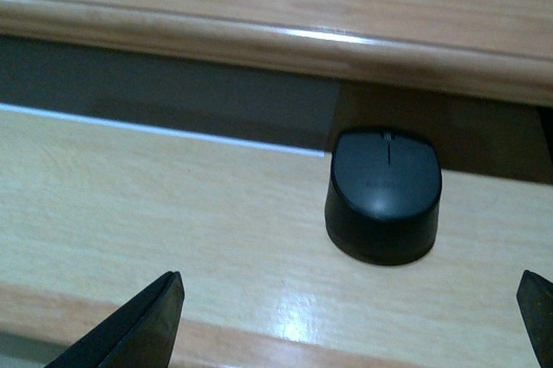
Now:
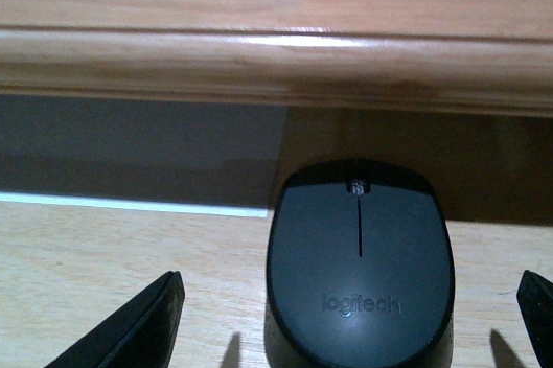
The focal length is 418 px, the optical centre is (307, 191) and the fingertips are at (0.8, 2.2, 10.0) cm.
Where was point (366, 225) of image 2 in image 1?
[392, 152]
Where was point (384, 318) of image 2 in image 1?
[400, 193]
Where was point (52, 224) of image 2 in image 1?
[181, 147]
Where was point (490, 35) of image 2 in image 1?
[474, 47]
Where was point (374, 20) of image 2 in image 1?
[410, 34]
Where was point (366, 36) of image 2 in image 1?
[406, 41]
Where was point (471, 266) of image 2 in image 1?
[454, 195]
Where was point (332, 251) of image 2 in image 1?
[372, 162]
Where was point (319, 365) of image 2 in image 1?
[362, 215]
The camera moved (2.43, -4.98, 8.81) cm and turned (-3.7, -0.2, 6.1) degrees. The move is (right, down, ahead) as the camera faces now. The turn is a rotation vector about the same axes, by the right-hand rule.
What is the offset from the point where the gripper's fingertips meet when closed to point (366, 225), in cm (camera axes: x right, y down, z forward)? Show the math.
In image 1: (392, 152)
Lens distortion: small
With the camera's turn undone = (392, 152) rotated by (3.7, 0.2, -6.1) degrees = (388, 116)
Parallax in y = 116 − 225 = -109 px
Pixels from centre = 116 − 191 = -75 px
Depth = (focal length × move down − pixels from centre × move ahead) ÷ parallax = (418 × (-4.98) − (-75) × 8.81) ÷ (-109) = (-2081.64 − (-660.75)) ÷ (-109) = -1420.89 ÷ (-109) = 13.0 cm
Right of the camera = (x − centre x) × depth ÷ focal length = (366 − 307) × 13.0 ÷ 418 = 1.8 cm
Down from the camera = (y − centre y) × depth ÷ focal length = (225 − 191) × 13.0 ÷ 418 = 1.1 cm
From the fingertips = (right, down, depth) − fingertips = (1.8, 1.1, 13.0) − (0.8, 2.2, 10.0) = (1.0, -1.1, 3.0) cm
Between the fingers? no
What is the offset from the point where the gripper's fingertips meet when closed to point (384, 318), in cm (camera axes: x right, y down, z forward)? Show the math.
In image 1: (400, 193)
Lens distortion: small
With the camera's turn undone = (400, 193) rotated by (3.7, 0.2, -6.1) degrees = (400, 156)
Parallax in y = 156 − 318 = -162 px
Pixels from centre = 156 − 191 = -35 px
Depth = (focal length × move down − pixels from centre × move ahead) ÷ parallax = (418 × (-4.98) − (-35) × 8.81) ÷ (-162) = (-2081.64 − (-308.35)) ÷ (-162) = -1773.29 ÷ (-162) = 10.9 cm
Right of the camera = (x − centre x) × depth ÷ focal length = (384 − 307) × 10.9 ÷ 418 = 2.0 cm
Down from the camera = (y − centre y) × depth ÷ focal length = (318 − 191) × 10.9 ÷ 418 = 3.3 cm
From the fingertips = (right, down, depth) − fingertips = (2.0, 3.3, 10.9) − (0.8, 2.2, 10.0) = (1.2, 1.1, 0.9) cm
Between the fingers? maybe
